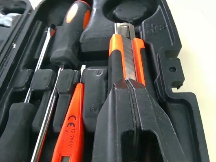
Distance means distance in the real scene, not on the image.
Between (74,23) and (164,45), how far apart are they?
0.295 feet

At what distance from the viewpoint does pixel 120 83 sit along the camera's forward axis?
0.09 meters

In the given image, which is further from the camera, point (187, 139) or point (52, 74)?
point (52, 74)

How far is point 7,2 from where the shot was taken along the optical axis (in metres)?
0.20

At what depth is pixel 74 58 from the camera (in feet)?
0.47

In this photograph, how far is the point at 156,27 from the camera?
140 millimetres

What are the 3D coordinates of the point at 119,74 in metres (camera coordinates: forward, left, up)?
(0.105, -0.008, 0.004)

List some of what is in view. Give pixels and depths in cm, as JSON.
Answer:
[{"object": "utility knife", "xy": [125, 55], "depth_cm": 11.9}, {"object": "orange tester screwdriver", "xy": [70, 136], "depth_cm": 10.4}]

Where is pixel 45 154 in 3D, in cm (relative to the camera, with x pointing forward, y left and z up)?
(11.0, 4.2, -5.0)

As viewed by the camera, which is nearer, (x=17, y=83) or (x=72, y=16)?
(x=17, y=83)

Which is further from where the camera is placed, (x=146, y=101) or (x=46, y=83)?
(x=46, y=83)

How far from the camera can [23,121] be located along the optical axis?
4.59 inches

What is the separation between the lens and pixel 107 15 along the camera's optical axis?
6.51 inches

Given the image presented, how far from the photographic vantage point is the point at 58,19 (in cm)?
18.8

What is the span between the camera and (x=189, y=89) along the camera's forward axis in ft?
0.42

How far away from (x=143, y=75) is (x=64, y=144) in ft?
0.23

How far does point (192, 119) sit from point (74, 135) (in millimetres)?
73
